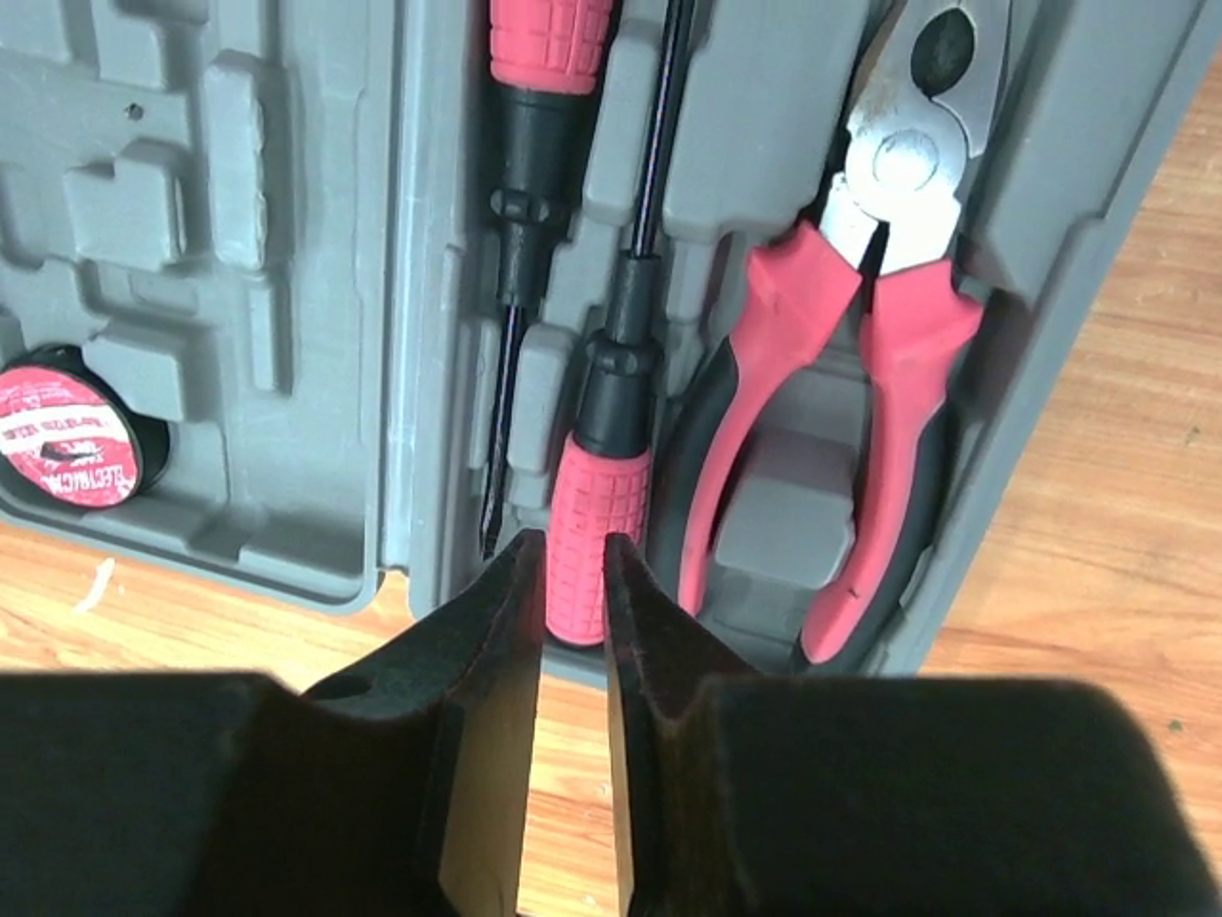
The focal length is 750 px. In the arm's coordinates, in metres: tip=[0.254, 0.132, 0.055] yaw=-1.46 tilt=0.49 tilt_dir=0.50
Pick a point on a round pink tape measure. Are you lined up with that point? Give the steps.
Round pink tape measure: at (73, 440)
Where the gripper would land: (592, 509)
Error right in the image ≈ -0.142 m
Error up in the image ≈ 0.002 m
Image right, in the arm's axes = (cos(yaw), sin(yaw)) = (cos(-1.46), sin(-1.46)) = (0.111, -0.994)
Image up, in the arm's axes = (-sin(yaw), cos(yaw)) = (0.994, 0.111)
Move = error right × image right + error up × image up = -0.142 × (0.111, -0.994) + 0.002 × (0.994, 0.111) = (-0.014, 0.141) m
New position = tip + move = (0.254, 0.132) + (-0.014, 0.141) = (0.240, 0.273) m
Distance to move = √((-0.014)² + 0.141²) = 0.142 m
Lined up (within 0.02 m)? 0.142 ≥ 0.02, so no
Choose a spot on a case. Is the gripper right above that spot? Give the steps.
Case: at (243, 190)
Where the gripper would land: (592, 509)
Error right in the image ≈ -0.079 m
Error up in the image ≈ 0.065 m
Image right, in the arm's axes = (cos(yaw), sin(yaw)) = (cos(-1.46), sin(-1.46)) = (0.111, -0.994)
Image up, in the arm's axes = (-sin(yaw), cos(yaw)) = (0.994, 0.111)
Move = error right × image right + error up × image up = -0.079 × (0.111, -0.994) + 0.065 × (0.994, 0.111) = (0.056, 0.086) m
New position = tip + move = (0.254, 0.132) + (0.056, 0.086) = (0.310, 0.218) m
Distance to move = √(0.056² + 0.086²) = 0.103 m
Lined up (within 0.02 m)? 0.103 ≥ 0.02, so no
